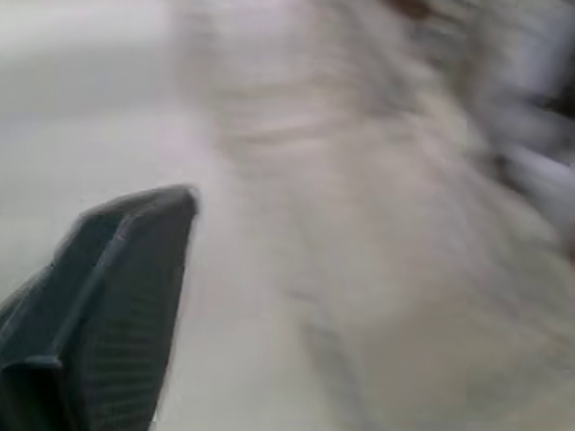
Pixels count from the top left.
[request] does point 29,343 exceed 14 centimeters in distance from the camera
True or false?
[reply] False.
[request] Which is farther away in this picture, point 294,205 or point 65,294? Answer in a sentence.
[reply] Of point 294,205 and point 65,294, the one farther from the camera is point 294,205.
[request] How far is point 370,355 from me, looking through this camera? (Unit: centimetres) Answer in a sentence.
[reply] Point 370,355 appears at a camera distance of 28.6 centimeters.
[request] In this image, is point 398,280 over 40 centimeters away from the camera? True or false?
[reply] False.
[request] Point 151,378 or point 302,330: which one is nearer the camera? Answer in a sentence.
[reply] Weighing point 151,378 against point 302,330 for camera distance, the nearer is point 151,378.
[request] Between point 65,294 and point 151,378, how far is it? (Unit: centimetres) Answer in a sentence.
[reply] The vector from point 151,378 to point 65,294 has a length of 2.1 centimeters.
